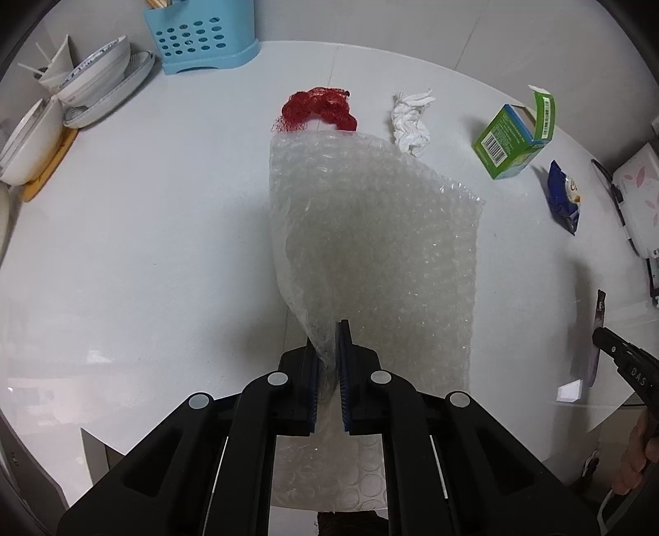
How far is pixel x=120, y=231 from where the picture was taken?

Around 6.8 inches.

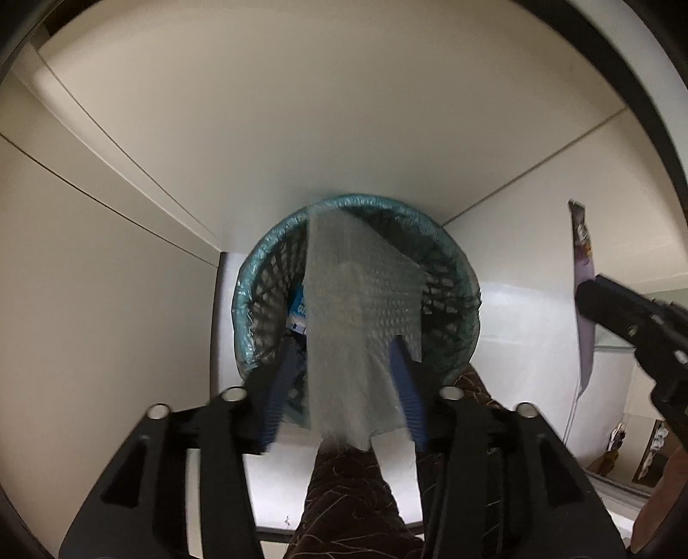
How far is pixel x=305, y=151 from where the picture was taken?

Around 8.2 inches.

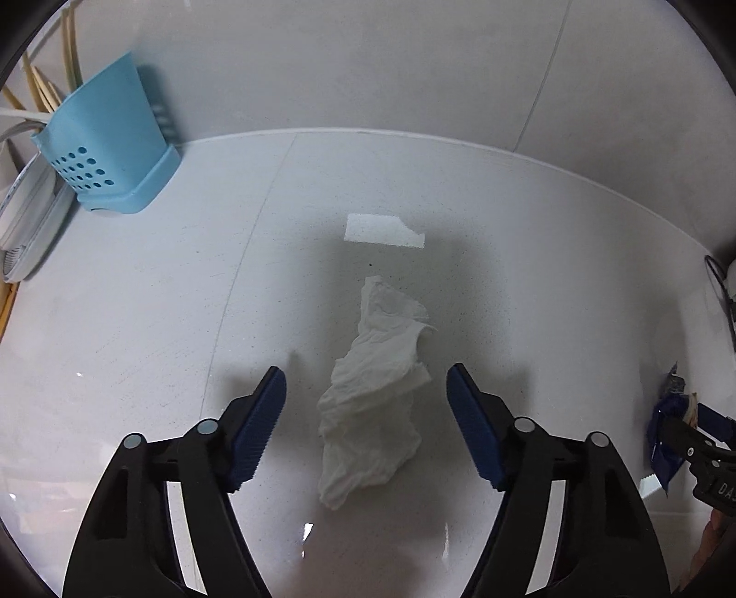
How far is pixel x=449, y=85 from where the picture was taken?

Around 6.2 inches.

